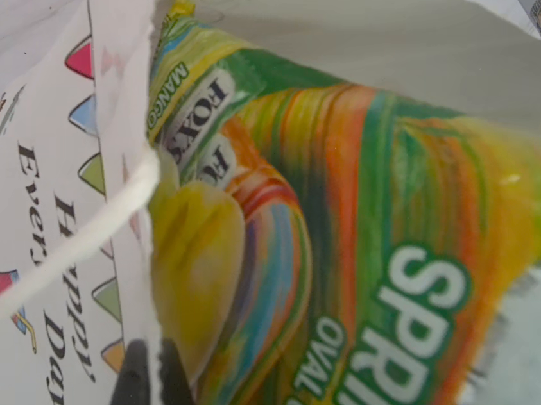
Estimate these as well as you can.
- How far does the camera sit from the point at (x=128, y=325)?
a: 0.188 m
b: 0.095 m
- b: 0.095 m
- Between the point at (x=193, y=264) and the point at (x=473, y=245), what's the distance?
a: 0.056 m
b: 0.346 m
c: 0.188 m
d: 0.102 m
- a: 0.056 m
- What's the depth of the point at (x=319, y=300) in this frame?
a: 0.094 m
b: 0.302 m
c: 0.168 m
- a: 0.094 m
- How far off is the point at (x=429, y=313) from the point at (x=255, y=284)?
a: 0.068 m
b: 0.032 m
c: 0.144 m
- b: 0.032 m
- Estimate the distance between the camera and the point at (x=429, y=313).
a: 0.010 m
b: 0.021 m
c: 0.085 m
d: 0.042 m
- c: 0.085 m
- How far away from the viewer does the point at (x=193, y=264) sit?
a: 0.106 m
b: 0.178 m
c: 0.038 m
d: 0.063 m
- a: 0.106 m
